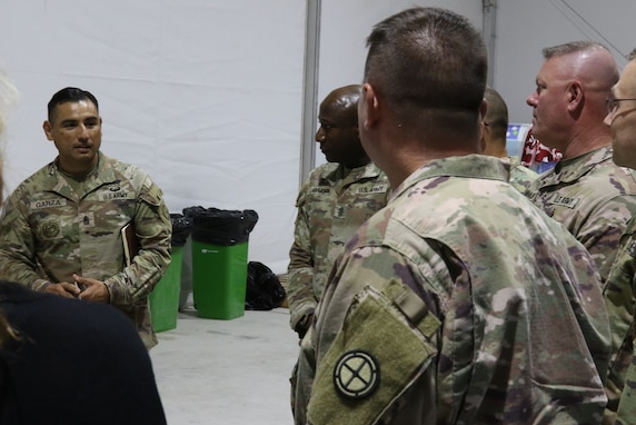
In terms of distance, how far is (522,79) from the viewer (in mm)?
12948

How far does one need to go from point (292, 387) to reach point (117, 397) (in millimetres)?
2204

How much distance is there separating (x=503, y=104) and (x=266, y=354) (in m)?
3.44

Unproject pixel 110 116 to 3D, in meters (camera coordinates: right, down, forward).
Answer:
(-1.62, -0.75, 7.62)

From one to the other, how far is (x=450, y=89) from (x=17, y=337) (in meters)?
0.88

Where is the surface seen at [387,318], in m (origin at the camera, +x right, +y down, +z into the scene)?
(0.10, 0.15, 1.41)

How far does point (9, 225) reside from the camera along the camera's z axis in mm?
4094

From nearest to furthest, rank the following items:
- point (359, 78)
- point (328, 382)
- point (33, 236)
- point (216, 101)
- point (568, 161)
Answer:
point (328, 382) → point (568, 161) → point (33, 236) → point (216, 101) → point (359, 78)

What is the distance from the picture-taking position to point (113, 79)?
763cm

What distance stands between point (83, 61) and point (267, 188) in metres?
2.67

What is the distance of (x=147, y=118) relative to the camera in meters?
7.97

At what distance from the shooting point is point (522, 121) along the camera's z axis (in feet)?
43.2

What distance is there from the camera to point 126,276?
4.00 m

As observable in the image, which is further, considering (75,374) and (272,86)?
(272,86)

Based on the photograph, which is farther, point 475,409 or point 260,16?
point 260,16

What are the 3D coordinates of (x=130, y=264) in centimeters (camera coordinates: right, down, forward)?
(-78, 22, 408)

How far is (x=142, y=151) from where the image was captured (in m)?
7.93

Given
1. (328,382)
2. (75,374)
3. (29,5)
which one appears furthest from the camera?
(29,5)

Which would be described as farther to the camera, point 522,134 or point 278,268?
point 522,134

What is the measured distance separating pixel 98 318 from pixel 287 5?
8.73 m

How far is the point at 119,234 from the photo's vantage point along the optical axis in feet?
13.5

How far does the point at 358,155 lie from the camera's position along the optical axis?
408 cm

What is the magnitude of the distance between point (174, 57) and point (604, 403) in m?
6.98
